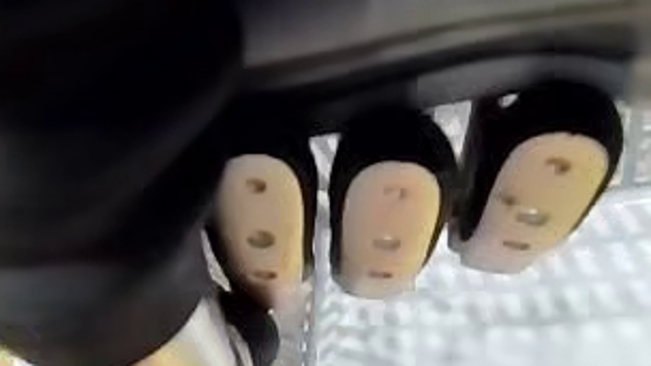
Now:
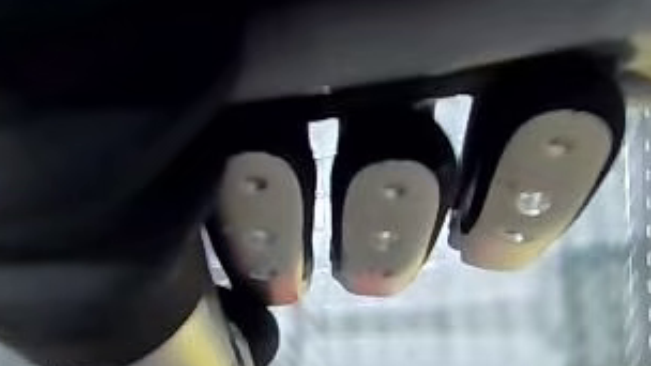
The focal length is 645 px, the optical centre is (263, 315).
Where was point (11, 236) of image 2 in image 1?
on the gripper
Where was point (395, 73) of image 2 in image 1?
on the gripper
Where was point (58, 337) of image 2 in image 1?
on the gripper
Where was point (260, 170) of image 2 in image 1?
on the gripper
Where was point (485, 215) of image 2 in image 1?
on the gripper
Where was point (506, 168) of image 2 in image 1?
on the gripper
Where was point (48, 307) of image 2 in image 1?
on the gripper
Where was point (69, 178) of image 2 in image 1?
on the gripper
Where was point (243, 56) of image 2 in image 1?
on the gripper
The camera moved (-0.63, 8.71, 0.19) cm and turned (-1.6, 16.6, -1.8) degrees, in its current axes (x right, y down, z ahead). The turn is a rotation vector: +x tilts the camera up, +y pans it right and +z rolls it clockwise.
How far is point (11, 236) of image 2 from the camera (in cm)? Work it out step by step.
Match in image 1: it moves with the camera, so can't triangulate
Depth by eye ≈ 5.9 cm
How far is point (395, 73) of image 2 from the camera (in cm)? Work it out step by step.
Match in image 1: it moves with the camera, so can't triangulate
Depth by eye ≈ 7.1 cm
